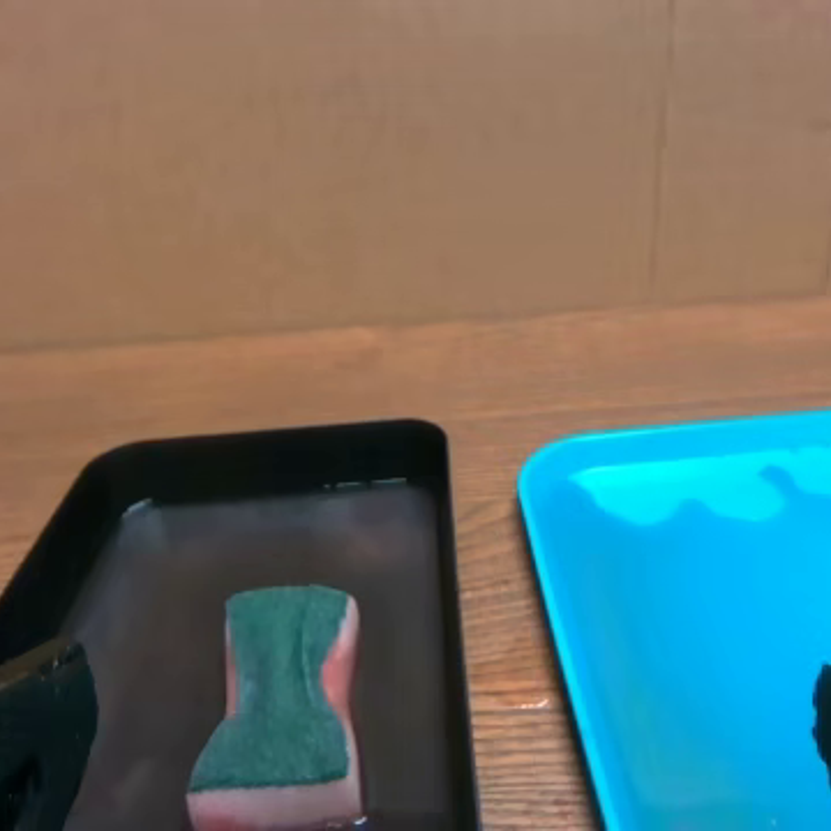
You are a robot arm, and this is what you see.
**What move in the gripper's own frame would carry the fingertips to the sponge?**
5.9 centimeters to the left, 13.8 centimeters down and 9.4 centimeters forward

